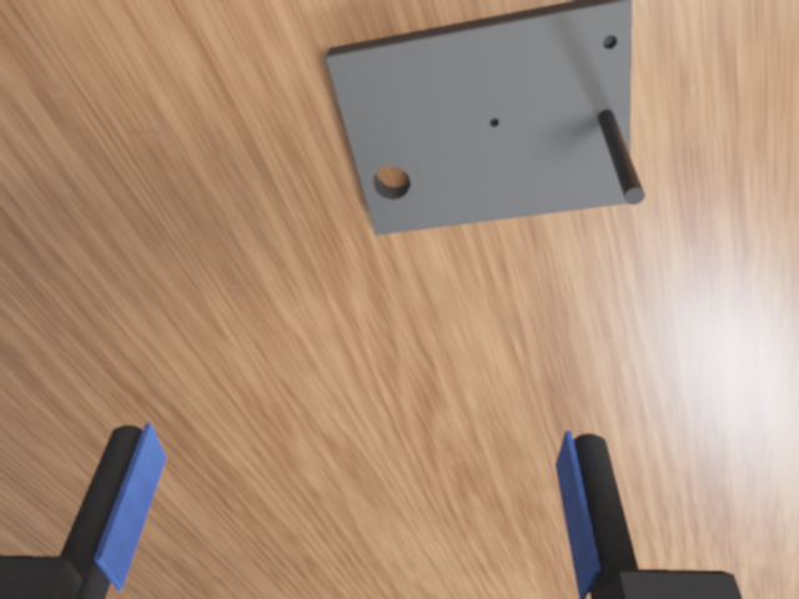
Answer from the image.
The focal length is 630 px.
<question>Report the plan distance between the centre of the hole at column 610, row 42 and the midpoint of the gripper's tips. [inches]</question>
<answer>3.0</answer>
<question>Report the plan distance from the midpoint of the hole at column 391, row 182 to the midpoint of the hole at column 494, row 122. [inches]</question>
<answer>2.2</answer>
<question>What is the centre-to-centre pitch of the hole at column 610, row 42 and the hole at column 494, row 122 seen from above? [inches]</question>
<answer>2.2</answer>
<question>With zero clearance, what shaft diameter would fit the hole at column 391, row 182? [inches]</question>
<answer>0.7</answer>
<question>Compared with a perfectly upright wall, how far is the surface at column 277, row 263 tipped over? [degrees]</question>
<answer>90</answer>
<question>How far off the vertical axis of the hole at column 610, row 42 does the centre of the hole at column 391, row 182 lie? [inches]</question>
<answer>4.4</answer>
